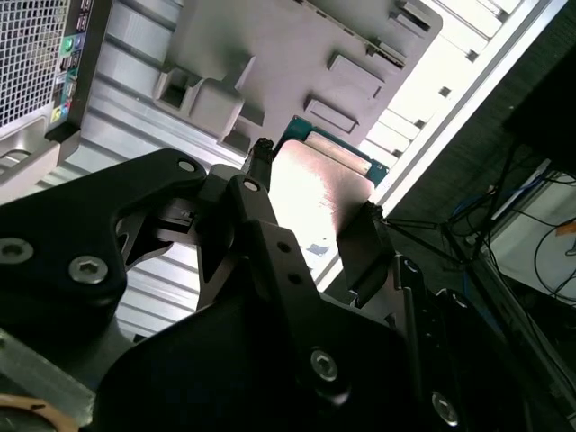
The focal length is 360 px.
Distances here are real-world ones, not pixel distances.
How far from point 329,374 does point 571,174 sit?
4.223ft

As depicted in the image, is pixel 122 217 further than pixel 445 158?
No

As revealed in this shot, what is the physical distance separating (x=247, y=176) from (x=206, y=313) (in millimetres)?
53

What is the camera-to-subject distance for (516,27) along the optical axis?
1.095 feet

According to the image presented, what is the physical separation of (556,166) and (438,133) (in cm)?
90.5

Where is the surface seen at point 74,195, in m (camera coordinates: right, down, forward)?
(-0.045, -0.004, 0.076)

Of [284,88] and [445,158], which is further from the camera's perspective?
[445,158]

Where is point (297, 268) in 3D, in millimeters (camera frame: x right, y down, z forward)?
(2, 12, 81)

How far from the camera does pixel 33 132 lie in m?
0.316

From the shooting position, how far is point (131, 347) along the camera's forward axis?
6.1cm

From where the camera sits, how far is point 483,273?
43.31 inches

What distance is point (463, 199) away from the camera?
1399 millimetres

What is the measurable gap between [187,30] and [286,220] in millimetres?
270

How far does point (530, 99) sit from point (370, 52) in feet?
3.704

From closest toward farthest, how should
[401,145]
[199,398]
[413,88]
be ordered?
[199,398] < [413,88] < [401,145]

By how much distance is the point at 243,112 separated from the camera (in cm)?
34.7

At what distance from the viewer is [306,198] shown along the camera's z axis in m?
0.145

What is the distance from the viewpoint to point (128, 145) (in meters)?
0.403

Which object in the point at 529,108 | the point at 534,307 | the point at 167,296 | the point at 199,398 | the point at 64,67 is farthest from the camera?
the point at 534,307

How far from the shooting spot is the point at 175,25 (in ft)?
1.100

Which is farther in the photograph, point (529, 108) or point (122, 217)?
point (529, 108)

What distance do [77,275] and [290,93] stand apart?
0.333m

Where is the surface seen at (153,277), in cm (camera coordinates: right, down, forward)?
(-19.2, 9.2, 51.4)
